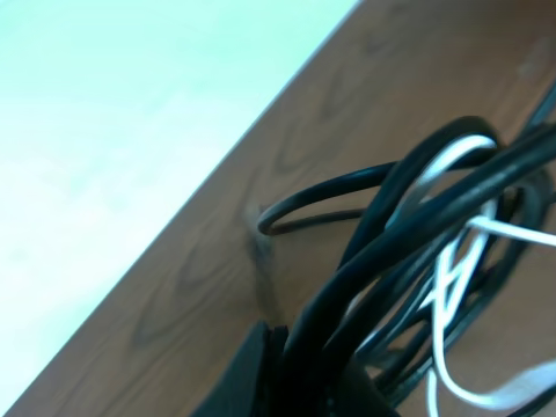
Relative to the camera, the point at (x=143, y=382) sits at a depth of 17.7 in.
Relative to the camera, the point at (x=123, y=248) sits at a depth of 20.8 in.
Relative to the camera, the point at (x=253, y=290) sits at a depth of 17.8 in.
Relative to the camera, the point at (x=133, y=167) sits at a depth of 19.3 in.
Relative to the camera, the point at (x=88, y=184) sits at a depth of 18.1 in.
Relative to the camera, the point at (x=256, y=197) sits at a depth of 20.5 in.
